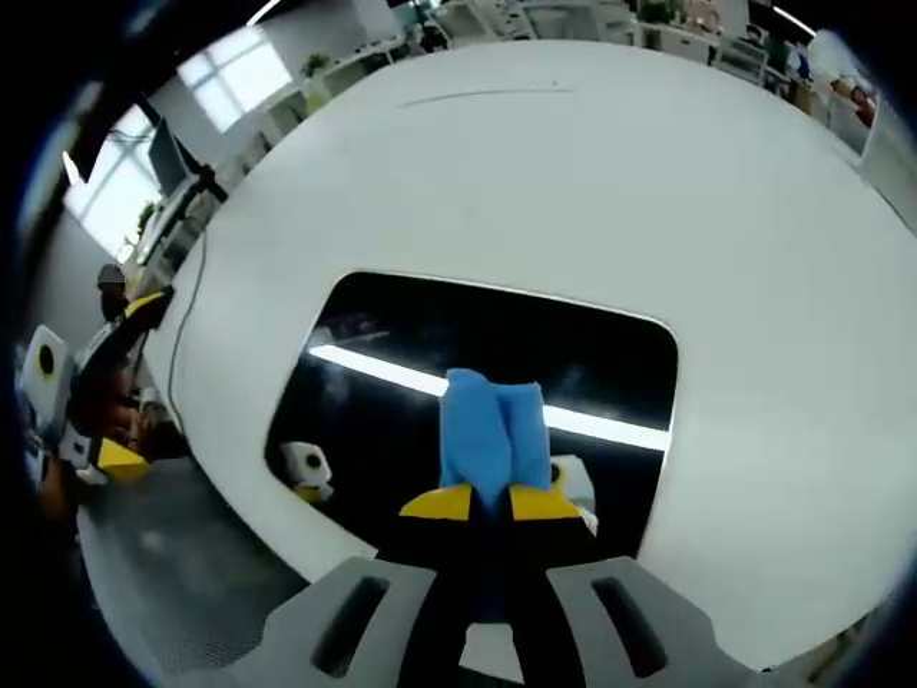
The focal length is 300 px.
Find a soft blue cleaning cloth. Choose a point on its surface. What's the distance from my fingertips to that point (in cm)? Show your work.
Where the fingertips would meet: at (500, 474), depth ~ 12.8 cm
Soft blue cleaning cloth: at (492, 423), depth ~ 10.8 cm
Forward = object depth - fingertip depth = 10.8 - 12.8 = -2.0 cm
Right of the fingertips ~ -0.5 cm
Down from the fingertips ~ -2.9 cm
Straight-line distance = sqrt(forward**2 + right**2 + down**2) = sqrt((-2.0)**2 + (-0.5)**2 + (-2.9)**2) = 3.6 cm
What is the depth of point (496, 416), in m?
0.110
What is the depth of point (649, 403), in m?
0.125
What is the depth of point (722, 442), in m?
0.111
